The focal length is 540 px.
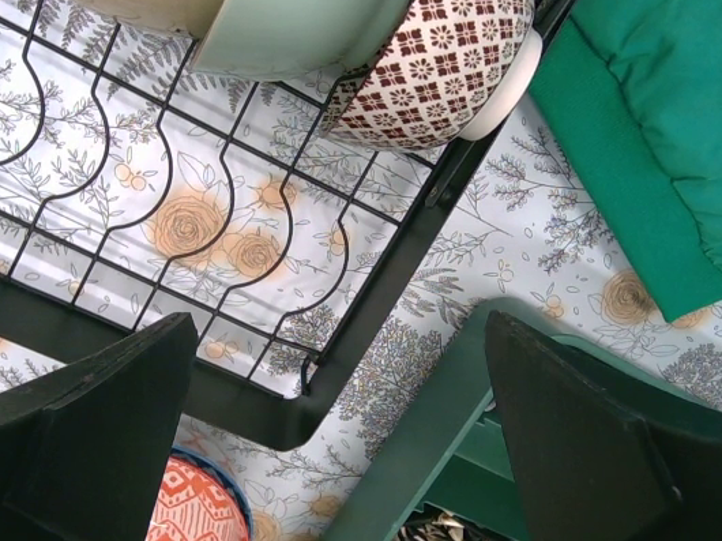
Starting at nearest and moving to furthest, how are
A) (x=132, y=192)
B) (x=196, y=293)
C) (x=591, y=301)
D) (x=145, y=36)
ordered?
1. (x=145, y=36)
2. (x=132, y=192)
3. (x=196, y=293)
4. (x=591, y=301)

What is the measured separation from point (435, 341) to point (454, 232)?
72mm

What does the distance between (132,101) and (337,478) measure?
0.895ft

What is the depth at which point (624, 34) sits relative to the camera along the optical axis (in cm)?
25.8

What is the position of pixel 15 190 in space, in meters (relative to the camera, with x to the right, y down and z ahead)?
(-0.195, -0.045, 0.291)

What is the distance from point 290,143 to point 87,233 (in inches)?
5.07

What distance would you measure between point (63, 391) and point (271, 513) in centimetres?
32.4

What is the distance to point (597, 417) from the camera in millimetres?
84

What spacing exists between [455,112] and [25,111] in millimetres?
233

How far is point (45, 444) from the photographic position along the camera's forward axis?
0.075 metres

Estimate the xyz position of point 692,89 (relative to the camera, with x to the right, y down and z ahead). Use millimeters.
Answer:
(155, -85, 251)

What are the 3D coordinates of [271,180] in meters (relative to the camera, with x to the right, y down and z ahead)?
(-0.051, -0.052, 0.304)

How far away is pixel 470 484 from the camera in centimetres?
34.3

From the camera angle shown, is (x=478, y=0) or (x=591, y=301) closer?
(x=478, y=0)

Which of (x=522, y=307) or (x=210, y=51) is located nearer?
(x=210, y=51)

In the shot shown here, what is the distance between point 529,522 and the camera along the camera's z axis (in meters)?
0.117

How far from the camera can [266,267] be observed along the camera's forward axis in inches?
12.57

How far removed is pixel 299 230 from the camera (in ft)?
1.032

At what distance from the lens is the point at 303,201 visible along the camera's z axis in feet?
1.015

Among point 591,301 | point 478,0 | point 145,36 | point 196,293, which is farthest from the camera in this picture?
point 591,301

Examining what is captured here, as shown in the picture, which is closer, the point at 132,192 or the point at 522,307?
the point at 132,192

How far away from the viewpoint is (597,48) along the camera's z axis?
0.879 feet

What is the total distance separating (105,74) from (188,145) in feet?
0.182
